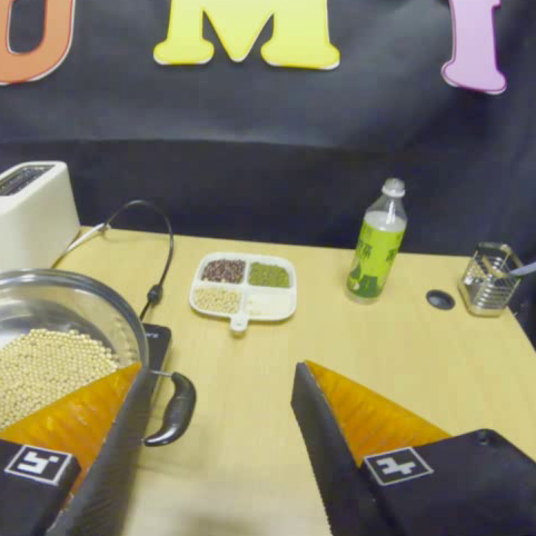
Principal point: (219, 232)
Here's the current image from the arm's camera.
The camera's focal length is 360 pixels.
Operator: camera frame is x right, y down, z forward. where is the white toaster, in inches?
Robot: (-11.5, -1.2, 17.9)
